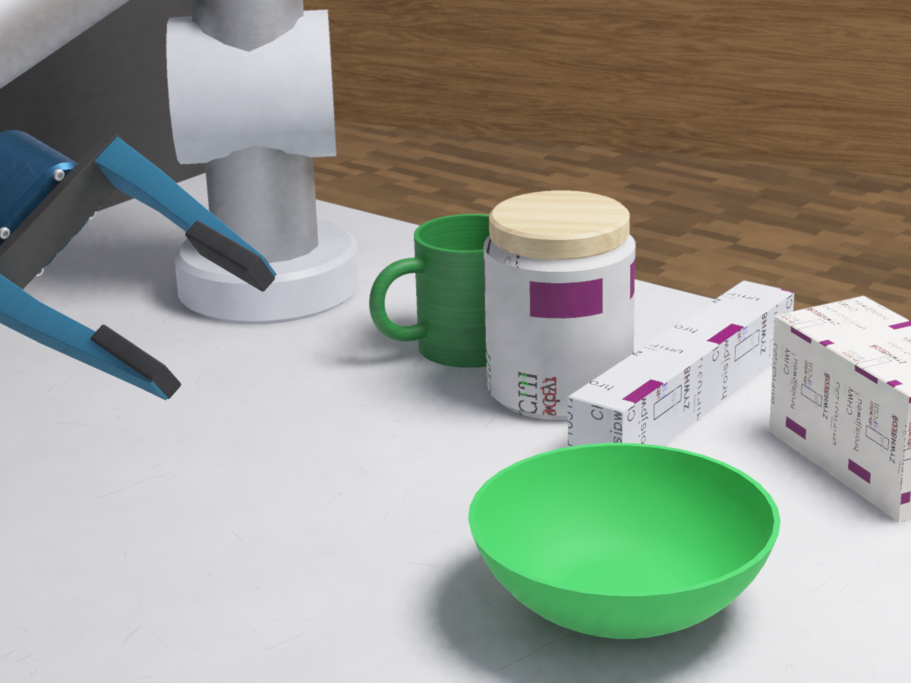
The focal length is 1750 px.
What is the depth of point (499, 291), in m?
1.018
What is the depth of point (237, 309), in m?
1.178
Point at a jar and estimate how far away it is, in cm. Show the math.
Position in the image: (556, 297)
Edges: (559, 190), (559, 420)
Span in the image = 420 - 190 = 230 px
Actual span ≈ 13.9 cm
Distance = focal length * actual span / span in the image = 1750 * 13.9 / 230 = 105.8 cm
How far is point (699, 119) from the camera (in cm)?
357.8
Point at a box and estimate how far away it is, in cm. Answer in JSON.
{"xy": [847, 396], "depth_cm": 93.4}
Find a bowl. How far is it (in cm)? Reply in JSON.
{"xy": [624, 536], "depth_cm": 89.2}
